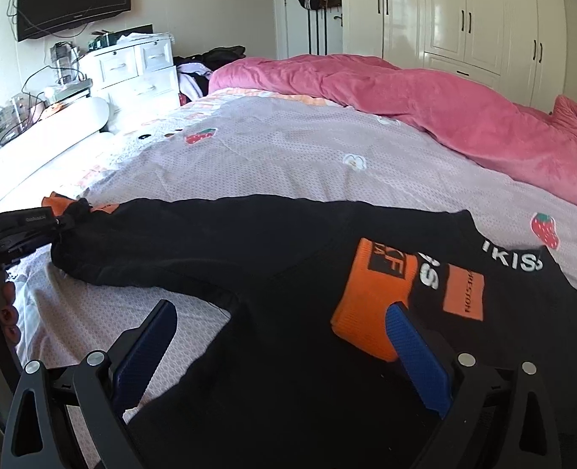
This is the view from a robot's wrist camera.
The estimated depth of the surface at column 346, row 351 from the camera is 15 centimeters.
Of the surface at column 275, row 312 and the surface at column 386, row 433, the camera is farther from the surface at column 275, row 312.
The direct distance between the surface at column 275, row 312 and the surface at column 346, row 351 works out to 5 centimeters.
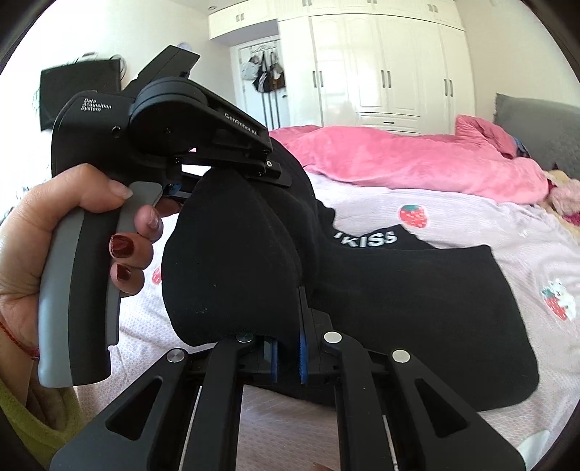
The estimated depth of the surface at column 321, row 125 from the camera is 241 centimeters.
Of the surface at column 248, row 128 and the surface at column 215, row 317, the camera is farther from the surface at column 248, row 128.
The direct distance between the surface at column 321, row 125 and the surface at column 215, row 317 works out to 274 centimeters.
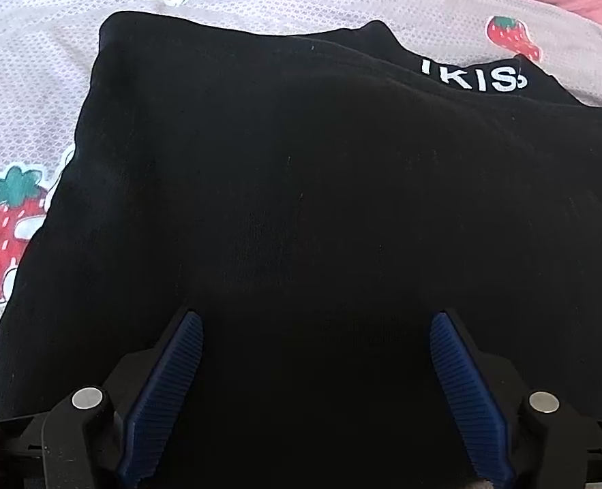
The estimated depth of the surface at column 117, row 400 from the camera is 8 centimeters.
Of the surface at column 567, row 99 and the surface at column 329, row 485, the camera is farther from the surface at column 567, row 99.
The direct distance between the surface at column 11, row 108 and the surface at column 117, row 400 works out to 19 centimeters.
